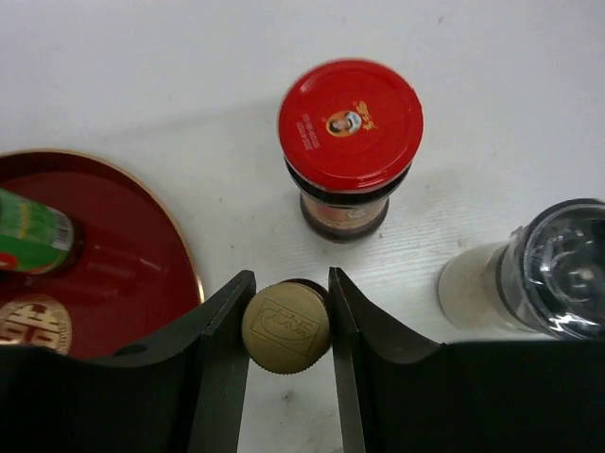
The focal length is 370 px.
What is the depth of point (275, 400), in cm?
26.6
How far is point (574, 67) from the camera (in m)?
0.312
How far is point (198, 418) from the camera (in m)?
0.073
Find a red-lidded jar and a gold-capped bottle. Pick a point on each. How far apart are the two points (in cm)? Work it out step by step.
Red-lidded jar: pixel (350, 142), depth ≈ 16.6 cm
Gold-capped bottle: pixel (285, 327), depth ≈ 10.8 cm
Difference in the image plane ≈ 7.2 cm
Depth difference = 16.6 - 10.8 = 5.8 cm
Distance = √(difference in the image plane² + depth difference²) = √(7.2² + 5.8²) = 9.2 cm
